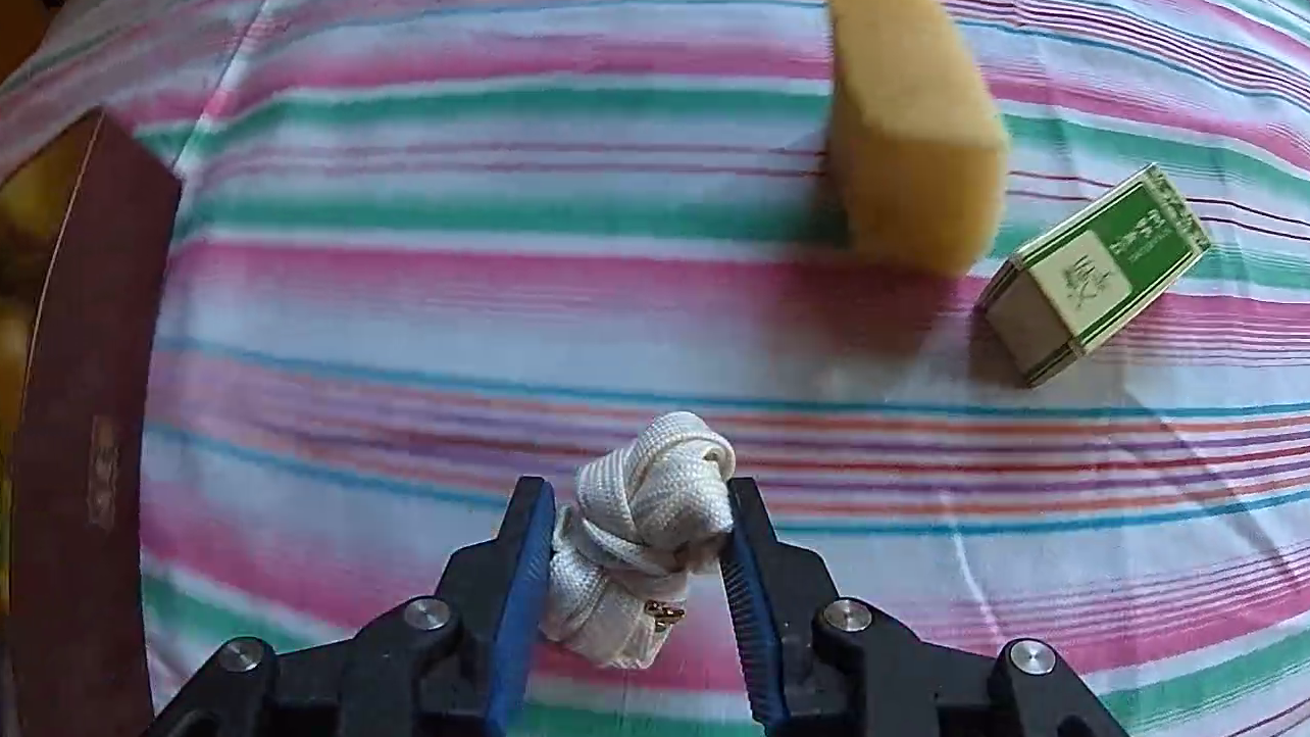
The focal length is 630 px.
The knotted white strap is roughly 3 cm across.
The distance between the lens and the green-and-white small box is 12 cm.
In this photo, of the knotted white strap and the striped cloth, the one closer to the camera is the knotted white strap.
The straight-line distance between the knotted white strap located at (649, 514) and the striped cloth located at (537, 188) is 11 cm.
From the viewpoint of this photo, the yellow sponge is 11 cm away.
